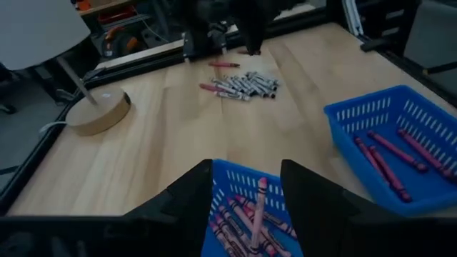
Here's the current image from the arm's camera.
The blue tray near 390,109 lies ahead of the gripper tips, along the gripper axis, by 21.1 cm.
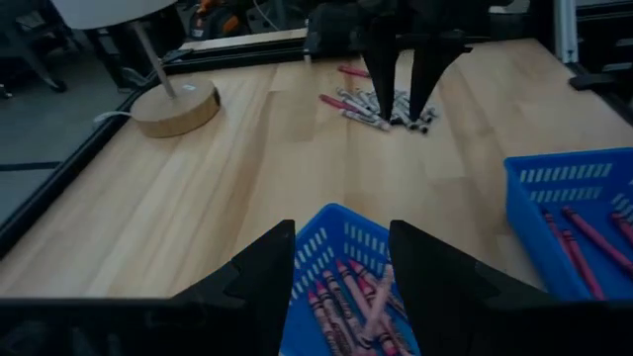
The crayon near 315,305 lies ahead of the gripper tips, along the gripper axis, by 11.3 cm.
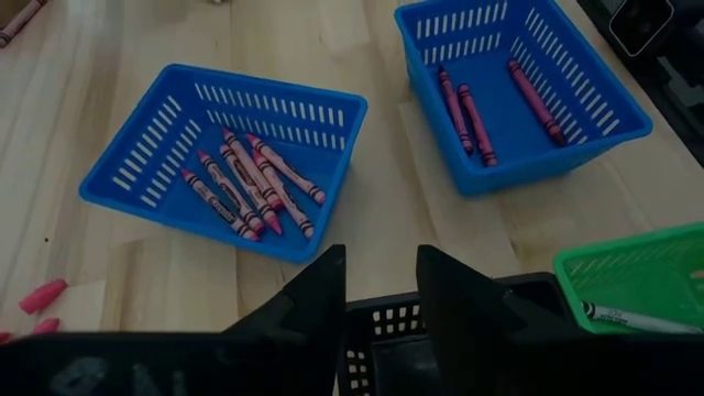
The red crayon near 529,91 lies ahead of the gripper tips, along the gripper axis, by 19.6 cm.
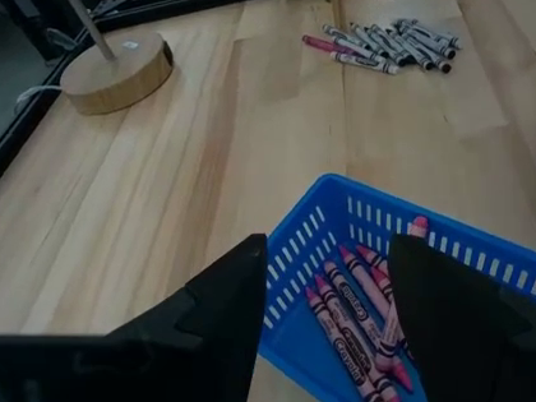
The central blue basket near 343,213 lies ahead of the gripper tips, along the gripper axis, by 15.2 cm.
